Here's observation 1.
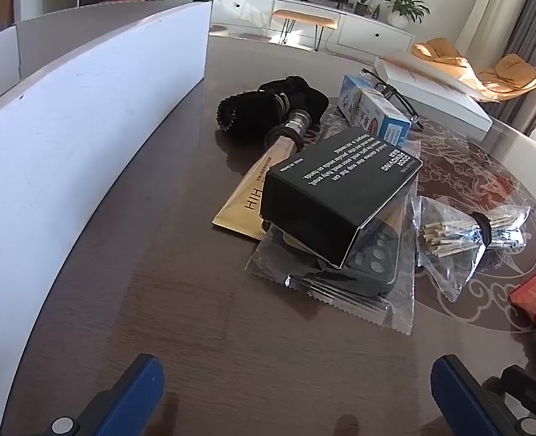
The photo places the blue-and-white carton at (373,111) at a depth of 24.9 cm.
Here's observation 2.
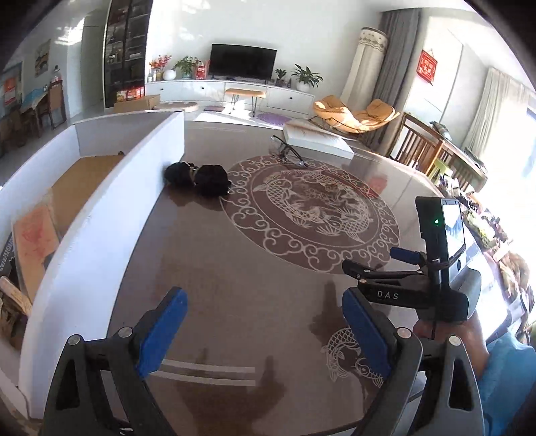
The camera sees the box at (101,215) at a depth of 14.4 cm.
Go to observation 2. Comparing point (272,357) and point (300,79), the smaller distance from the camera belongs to point (272,357).
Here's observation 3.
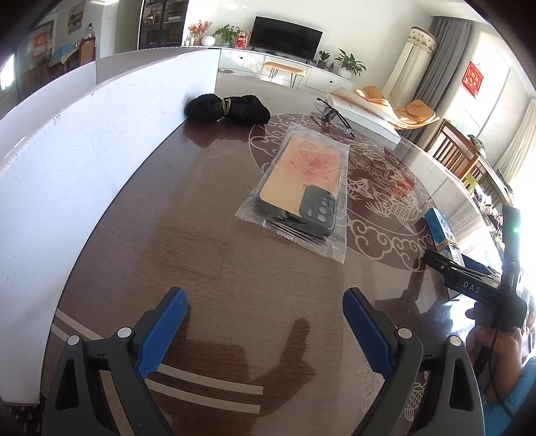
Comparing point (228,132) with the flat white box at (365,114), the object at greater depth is the flat white box at (365,114).
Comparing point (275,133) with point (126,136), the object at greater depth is point (275,133).
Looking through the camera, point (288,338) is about 12.2 cm away.
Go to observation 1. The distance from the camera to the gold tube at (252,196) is 20.2 cm.
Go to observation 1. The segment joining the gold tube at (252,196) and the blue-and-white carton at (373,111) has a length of 13.3 cm.
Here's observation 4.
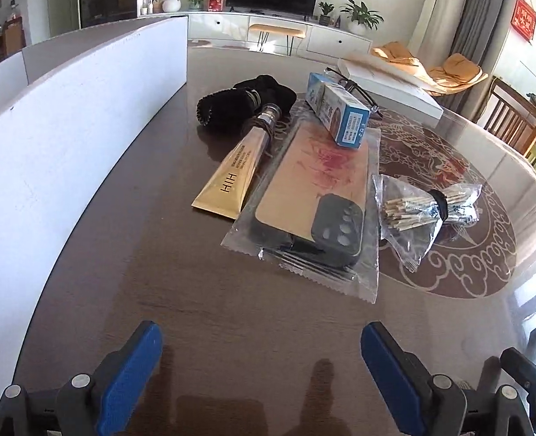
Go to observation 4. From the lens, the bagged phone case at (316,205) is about 17.5 cm away.
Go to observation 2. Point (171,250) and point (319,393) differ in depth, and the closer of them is point (319,393).
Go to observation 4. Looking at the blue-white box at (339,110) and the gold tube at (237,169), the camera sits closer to the gold tube.
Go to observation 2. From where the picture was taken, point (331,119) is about 180.2 cm away.
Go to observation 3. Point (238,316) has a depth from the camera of 12.4 cm.
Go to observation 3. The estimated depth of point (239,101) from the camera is 25.1 cm.
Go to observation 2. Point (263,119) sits 223.2 cm from the camera.
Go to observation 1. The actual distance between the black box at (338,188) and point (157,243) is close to 10.5 cm.
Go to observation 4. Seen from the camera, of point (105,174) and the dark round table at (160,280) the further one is point (105,174).
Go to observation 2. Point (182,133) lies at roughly 36.0 cm from the camera.
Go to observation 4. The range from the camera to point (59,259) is 13.6 cm.
